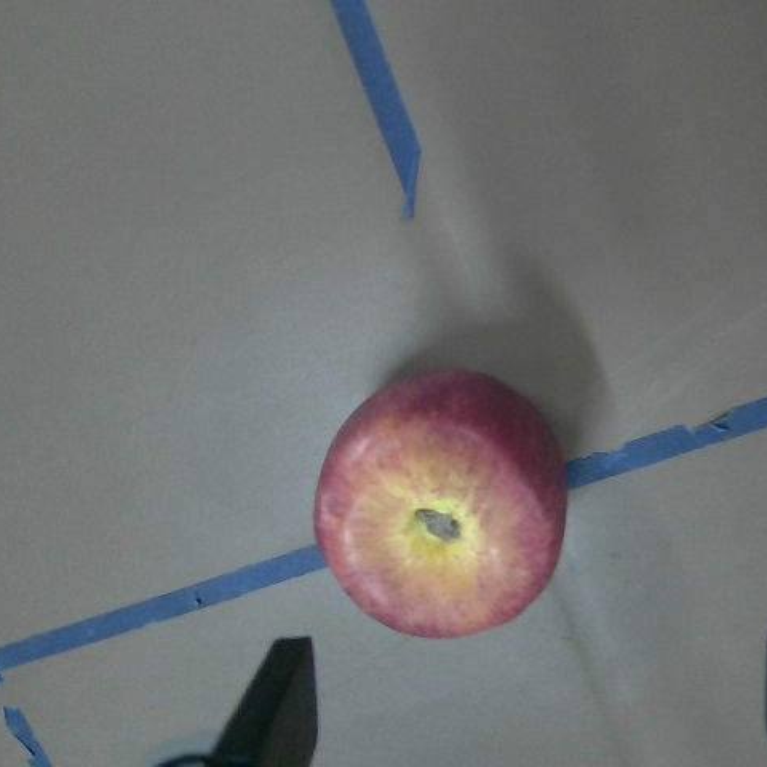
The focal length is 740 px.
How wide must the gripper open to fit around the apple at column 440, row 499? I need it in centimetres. 6.7 centimetres
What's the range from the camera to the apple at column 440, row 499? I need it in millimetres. 194 millimetres
